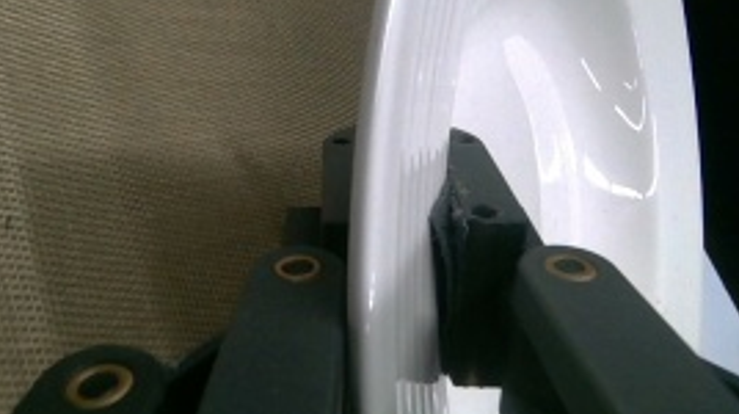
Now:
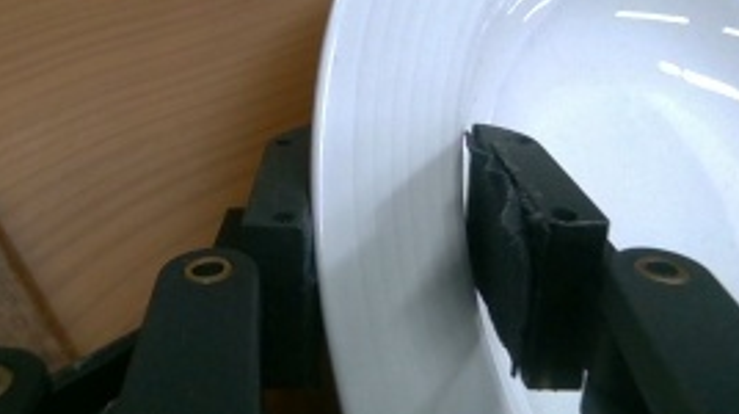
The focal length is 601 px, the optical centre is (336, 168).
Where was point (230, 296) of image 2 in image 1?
on the gripper
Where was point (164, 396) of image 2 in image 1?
on the gripper
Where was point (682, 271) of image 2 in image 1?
on the gripper
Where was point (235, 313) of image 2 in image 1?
on the gripper
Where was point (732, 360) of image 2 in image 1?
on the gripper
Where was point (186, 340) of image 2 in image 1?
on the gripper
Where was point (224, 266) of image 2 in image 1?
on the gripper
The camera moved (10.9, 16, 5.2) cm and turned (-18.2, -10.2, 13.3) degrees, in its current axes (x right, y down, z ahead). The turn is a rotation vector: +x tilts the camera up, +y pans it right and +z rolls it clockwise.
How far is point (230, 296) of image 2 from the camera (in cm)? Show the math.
In image 1: it moves with the camera, so can't triangulate
Depth by eye ≈ 6.7 cm
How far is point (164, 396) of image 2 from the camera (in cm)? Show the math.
In image 1: it moves with the camera, so can't triangulate
Depth by eye ≈ 5.4 cm
